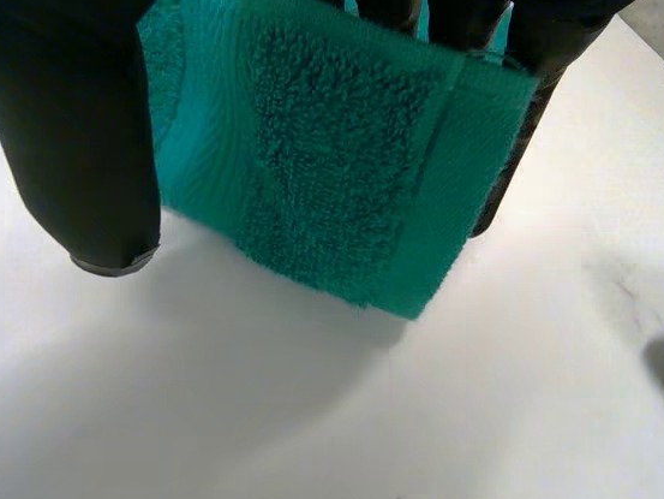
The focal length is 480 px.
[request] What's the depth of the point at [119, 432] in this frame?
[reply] I'd say 12.7 centimetres.
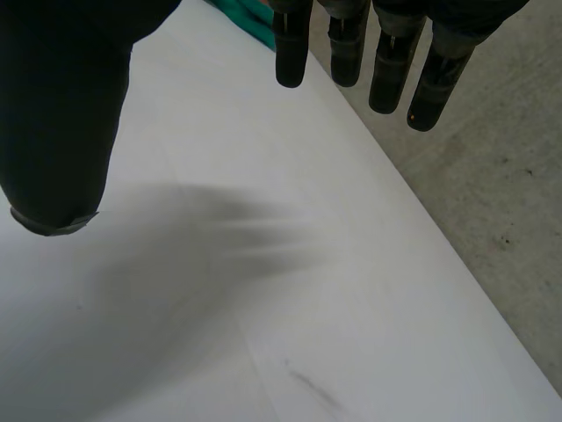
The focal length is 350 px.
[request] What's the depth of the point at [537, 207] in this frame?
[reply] I'd say 54.5 centimetres.
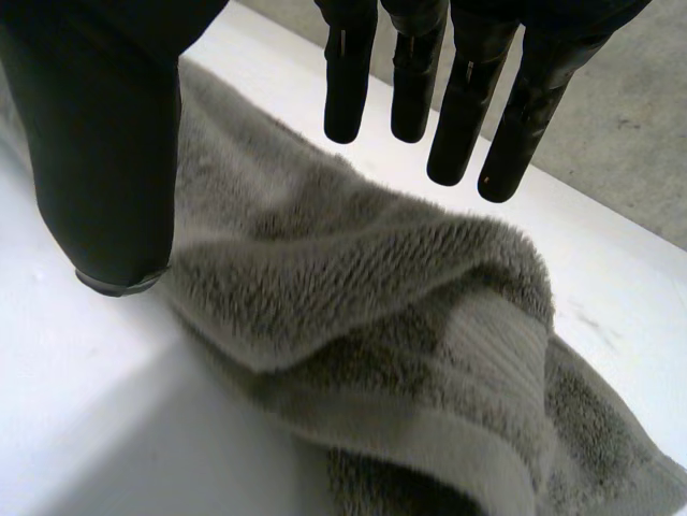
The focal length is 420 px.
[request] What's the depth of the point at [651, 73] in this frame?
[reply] I'd say 54.3 centimetres.
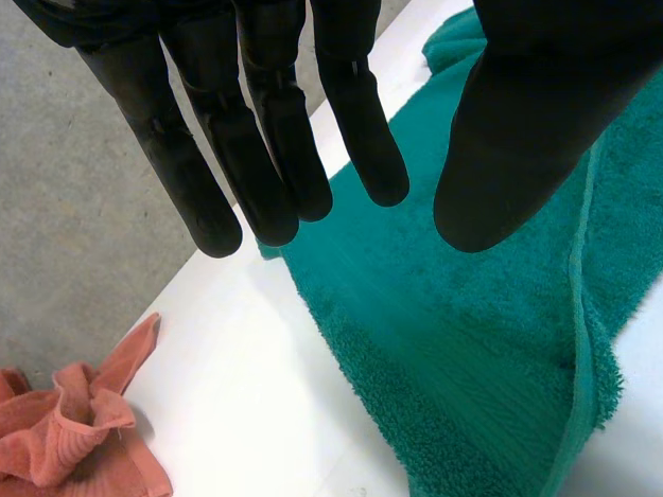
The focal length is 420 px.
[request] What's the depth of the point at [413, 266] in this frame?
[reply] I'd say 30.0 centimetres.
